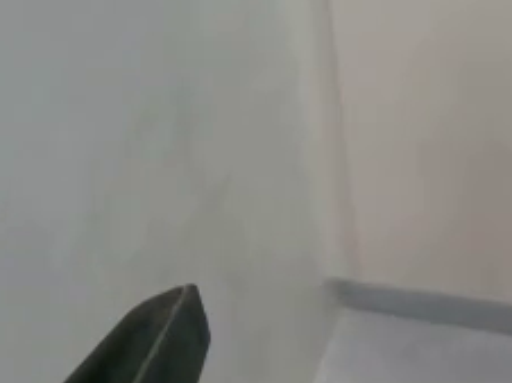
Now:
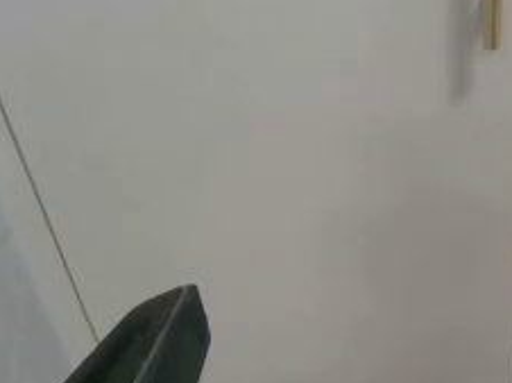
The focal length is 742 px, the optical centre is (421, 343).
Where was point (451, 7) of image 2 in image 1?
out of view
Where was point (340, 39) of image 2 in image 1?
out of view
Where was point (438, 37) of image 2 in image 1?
out of view
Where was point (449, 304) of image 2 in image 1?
out of view
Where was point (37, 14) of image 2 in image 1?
out of view
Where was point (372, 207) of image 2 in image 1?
out of view
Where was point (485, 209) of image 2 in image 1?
out of view
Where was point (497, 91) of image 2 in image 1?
out of view
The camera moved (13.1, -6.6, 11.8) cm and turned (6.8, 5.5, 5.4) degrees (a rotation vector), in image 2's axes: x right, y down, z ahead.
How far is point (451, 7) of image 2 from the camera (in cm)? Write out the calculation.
In image 1: out of view, so can't triangulate
Depth ~ 46.8 cm
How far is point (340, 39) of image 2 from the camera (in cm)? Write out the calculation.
In image 1: out of view, so can't triangulate
Depth ~ 49.0 cm
